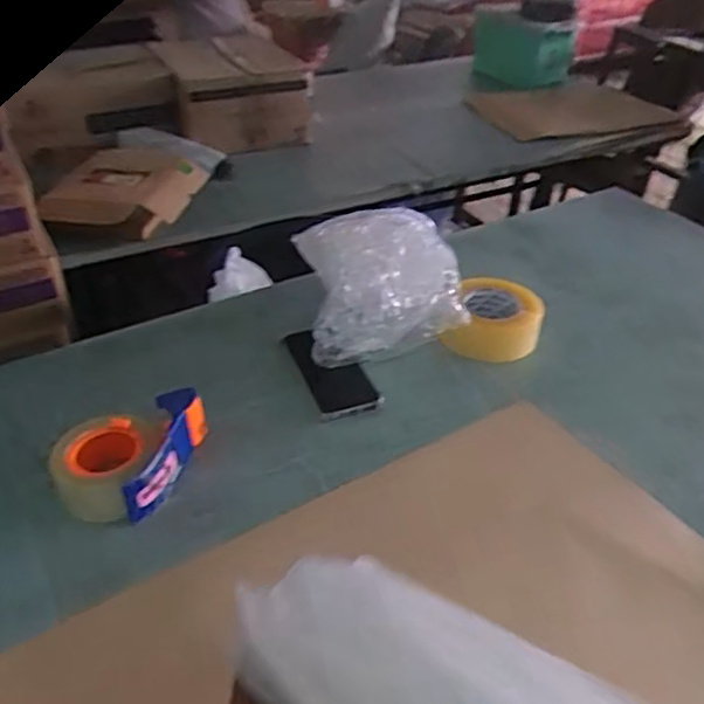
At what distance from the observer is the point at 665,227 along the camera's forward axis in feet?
4.174

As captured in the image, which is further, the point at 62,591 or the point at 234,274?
the point at 234,274

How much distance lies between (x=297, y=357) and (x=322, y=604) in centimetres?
61.2

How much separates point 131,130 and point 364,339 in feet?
5.755

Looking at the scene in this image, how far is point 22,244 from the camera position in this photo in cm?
138.2

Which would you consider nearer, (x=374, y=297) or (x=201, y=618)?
(x=201, y=618)

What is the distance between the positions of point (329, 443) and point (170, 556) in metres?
0.220

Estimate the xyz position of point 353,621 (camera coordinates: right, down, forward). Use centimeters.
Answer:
(0.1, 12.0, 31.2)

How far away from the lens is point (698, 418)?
2.827 ft

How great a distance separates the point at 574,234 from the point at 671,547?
27.65 inches

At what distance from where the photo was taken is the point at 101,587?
672mm

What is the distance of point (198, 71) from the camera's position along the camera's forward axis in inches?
89.59

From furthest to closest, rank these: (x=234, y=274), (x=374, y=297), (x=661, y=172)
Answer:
(x=661, y=172), (x=234, y=274), (x=374, y=297)

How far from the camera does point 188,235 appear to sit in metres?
1.622

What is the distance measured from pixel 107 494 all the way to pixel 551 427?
49.5 centimetres

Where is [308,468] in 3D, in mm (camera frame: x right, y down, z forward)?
(-49, 131, 788)

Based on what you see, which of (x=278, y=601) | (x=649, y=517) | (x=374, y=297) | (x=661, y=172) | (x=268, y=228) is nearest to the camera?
(x=278, y=601)

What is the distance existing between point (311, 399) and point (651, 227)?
2.515ft

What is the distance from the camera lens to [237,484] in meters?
0.782

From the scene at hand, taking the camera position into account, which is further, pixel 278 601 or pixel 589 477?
pixel 589 477

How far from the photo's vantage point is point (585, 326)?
3.236 ft

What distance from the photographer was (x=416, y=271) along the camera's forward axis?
0.959 metres

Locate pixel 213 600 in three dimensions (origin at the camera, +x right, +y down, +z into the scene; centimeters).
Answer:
(-12.8, 22.9, 64.5)
